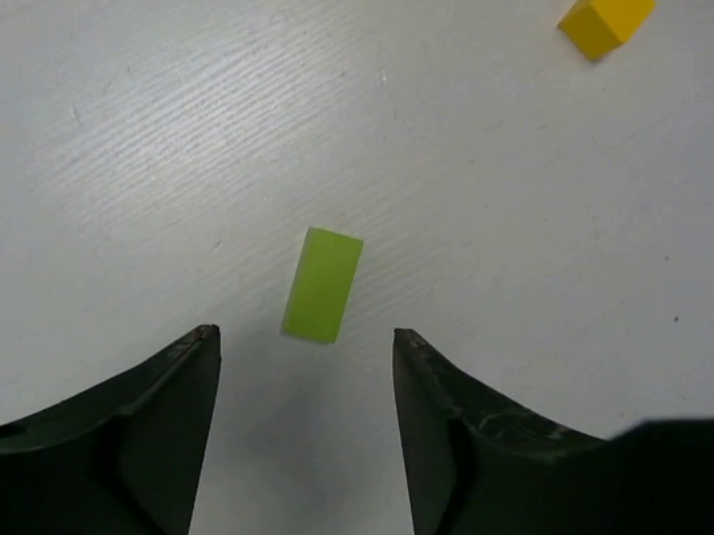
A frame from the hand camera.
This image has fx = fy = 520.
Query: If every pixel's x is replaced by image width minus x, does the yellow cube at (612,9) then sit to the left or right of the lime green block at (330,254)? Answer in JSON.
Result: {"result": "left"}
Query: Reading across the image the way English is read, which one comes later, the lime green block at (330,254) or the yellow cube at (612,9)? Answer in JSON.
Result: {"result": "the yellow cube"}
